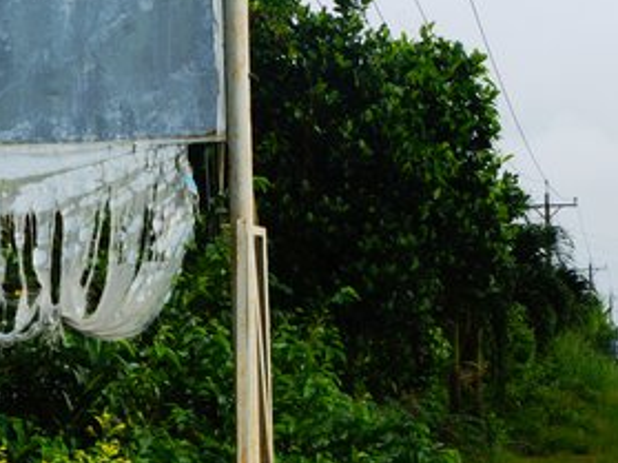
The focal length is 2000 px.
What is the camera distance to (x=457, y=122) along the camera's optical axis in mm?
20356

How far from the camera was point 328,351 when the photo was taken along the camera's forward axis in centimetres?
1413

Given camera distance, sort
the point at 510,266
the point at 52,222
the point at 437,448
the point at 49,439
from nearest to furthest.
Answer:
1. the point at 52,222
2. the point at 49,439
3. the point at 437,448
4. the point at 510,266

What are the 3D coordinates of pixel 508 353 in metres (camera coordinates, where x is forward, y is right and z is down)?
(35.33, 3.47, 2.12)

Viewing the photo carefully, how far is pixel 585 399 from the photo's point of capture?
4152cm

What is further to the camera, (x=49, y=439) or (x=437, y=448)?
(x=437, y=448)

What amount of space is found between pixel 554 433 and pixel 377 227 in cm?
1213

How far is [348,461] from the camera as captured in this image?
503 inches

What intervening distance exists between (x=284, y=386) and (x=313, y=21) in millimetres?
6344

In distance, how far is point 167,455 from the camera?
11.5 metres

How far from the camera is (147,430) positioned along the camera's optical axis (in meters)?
11.7

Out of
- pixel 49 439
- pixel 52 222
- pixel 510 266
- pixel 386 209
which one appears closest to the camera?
pixel 52 222

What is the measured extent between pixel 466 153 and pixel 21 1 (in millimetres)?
12295

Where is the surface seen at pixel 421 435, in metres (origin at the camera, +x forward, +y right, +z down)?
(13.87, 0.77, 1.40)

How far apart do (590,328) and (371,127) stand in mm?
39723

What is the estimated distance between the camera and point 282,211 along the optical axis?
18.6 metres

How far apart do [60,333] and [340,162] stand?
912 cm

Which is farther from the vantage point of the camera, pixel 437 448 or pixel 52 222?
pixel 437 448

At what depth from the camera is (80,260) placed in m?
9.46

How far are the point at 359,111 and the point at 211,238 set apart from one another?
5229 millimetres

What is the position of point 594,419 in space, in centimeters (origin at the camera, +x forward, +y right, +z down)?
(3468, 486, 321)

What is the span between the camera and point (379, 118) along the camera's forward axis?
727 inches

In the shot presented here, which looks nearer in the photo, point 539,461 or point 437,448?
point 437,448
